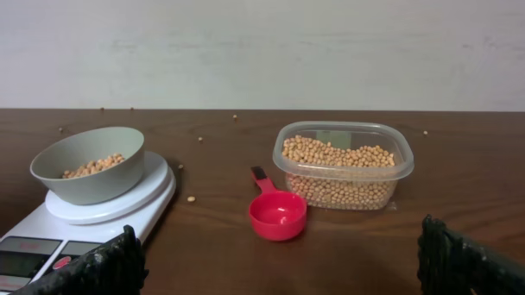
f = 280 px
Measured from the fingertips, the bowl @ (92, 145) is 37 centimetres away.
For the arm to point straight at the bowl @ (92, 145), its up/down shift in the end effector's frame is 7 centimetres down.
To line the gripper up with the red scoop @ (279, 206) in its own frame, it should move 1 centimetre to the right and 13 centimetres down.
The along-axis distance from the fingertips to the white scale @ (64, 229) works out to 17 centimetres.
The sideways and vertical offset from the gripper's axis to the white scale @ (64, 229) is 23 centimetres to the left and 13 centimetres down.
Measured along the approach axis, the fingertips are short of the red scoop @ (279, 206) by 21 centimetres.
